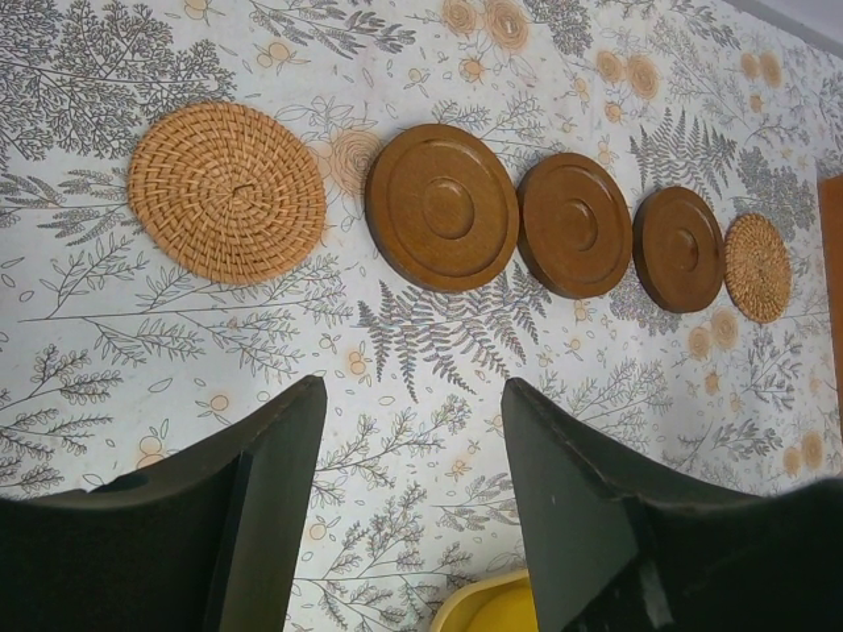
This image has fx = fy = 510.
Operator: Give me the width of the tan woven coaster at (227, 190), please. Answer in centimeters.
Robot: That'd be about 9.8 cm.
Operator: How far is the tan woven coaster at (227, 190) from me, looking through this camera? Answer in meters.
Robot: It's about 0.269 m away.
